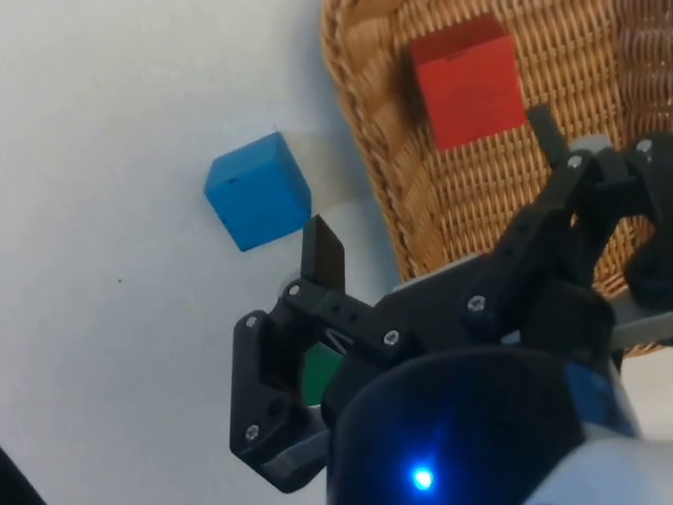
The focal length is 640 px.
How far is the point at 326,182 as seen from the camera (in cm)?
43.9

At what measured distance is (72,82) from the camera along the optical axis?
15.72 inches

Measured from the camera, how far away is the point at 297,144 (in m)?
0.424

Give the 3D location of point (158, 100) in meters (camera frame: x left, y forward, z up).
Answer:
(0.114, 0.407, 0.103)

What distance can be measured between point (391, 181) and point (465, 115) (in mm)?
56

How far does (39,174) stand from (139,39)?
119 millimetres

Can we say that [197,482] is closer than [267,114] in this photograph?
No

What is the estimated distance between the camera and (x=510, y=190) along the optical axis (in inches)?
16.87

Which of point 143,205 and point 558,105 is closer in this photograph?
point 558,105

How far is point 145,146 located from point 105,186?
43mm

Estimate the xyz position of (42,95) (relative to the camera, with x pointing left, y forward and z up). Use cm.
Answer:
(18.5, 40.3, 10.5)

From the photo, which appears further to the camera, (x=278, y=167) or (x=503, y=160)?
(x=503, y=160)

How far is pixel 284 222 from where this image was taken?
399 mm

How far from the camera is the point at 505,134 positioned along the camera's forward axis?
40.6 centimetres

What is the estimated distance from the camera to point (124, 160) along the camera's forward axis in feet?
1.403

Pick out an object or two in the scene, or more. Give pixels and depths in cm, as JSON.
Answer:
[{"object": "red block", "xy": [467, 80], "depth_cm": 33.3}, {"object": "blue block", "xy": [257, 190], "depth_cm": 38.7}, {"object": "basket wall", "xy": [390, 162], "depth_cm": 37.1}]

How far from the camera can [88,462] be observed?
1.915 ft

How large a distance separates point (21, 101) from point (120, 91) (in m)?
0.063
